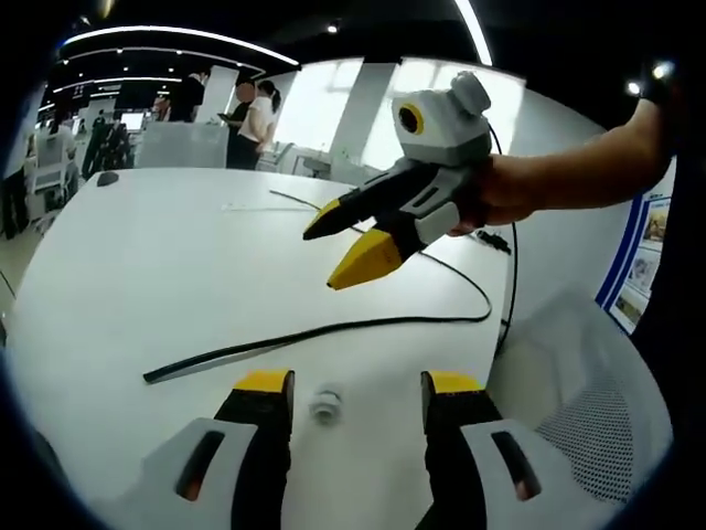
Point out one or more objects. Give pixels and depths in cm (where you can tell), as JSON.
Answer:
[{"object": "cable", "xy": [319, 331]}, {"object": "gland", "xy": [325, 403], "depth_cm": 15.7}]

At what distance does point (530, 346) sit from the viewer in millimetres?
289

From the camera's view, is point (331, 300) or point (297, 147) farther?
point (297, 147)

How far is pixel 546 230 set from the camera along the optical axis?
1757mm

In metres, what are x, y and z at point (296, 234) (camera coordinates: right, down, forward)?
(-0.125, -0.068, 0.463)

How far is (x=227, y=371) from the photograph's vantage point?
0.158m

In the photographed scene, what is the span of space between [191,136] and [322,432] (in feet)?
3.858

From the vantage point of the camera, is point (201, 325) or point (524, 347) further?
point (524, 347)

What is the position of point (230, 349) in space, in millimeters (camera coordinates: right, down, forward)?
(-110, 70, 171)

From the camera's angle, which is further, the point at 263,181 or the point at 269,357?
the point at 263,181

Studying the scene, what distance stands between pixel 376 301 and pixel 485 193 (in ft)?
0.718

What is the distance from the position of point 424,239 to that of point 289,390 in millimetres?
116

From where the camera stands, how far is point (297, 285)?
30.8 cm

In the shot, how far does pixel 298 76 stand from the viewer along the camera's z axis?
355.4 centimetres

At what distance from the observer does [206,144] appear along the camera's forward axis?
81.2 centimetres

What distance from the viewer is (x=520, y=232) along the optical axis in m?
1.942

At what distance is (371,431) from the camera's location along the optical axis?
156 millimetres

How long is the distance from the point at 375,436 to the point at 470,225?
0.198 m
